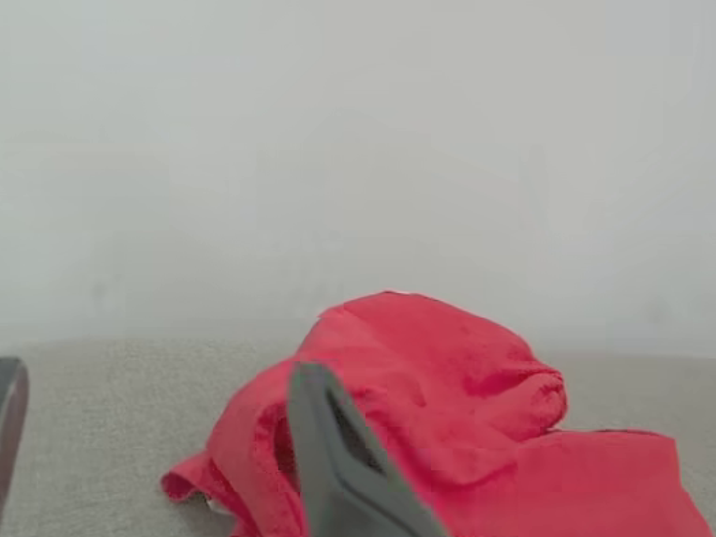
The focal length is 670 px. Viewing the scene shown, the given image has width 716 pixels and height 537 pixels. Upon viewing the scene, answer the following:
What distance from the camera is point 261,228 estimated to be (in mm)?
672

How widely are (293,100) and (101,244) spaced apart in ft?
0.72

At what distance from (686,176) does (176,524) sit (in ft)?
2.53

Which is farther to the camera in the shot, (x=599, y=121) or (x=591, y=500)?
(x=599, y=121)

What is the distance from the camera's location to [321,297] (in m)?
0.74

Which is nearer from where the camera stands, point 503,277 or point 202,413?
point 202,413

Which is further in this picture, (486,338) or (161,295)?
(161,295)

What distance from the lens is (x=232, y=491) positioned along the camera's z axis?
0.844 ft

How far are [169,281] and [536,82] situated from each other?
0.40m

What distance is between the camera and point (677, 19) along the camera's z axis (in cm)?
76.0

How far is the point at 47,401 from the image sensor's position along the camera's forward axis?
32.1 centimetres

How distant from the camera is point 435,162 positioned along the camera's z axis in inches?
28.44

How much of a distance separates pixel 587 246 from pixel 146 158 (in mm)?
528

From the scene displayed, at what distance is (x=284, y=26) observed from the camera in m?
0.59

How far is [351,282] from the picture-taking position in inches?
29.40

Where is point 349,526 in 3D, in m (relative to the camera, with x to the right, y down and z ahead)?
(-0.001, 0.031, 0.081)

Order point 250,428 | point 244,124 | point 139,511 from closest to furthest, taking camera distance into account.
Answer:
point 250,428 → point 139,511 → point 244,124

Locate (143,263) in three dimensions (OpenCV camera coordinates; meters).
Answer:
(-0.207, -0.007, 0.631)

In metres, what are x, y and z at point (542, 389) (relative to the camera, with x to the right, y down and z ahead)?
(0.079, 0.055, 0.325)

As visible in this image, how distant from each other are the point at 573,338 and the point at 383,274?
0.30 m

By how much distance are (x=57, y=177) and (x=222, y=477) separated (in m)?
0.40

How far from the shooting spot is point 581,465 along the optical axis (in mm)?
241

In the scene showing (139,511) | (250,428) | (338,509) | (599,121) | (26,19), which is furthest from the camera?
(599,121)
